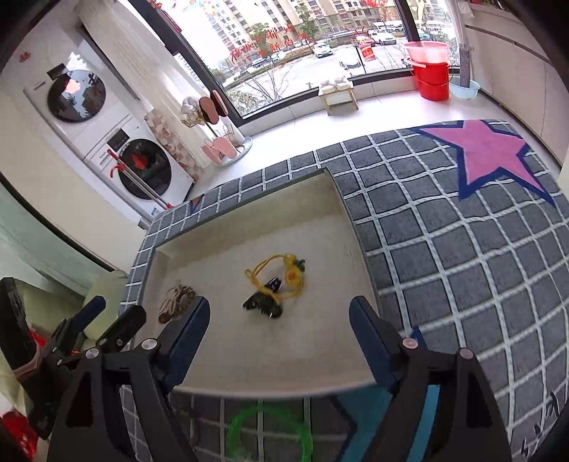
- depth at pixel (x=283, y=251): 232 mm
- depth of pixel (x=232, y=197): 336 mm
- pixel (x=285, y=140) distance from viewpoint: 1503 mm
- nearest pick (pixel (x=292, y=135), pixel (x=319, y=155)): pixel (x=319, y=155)
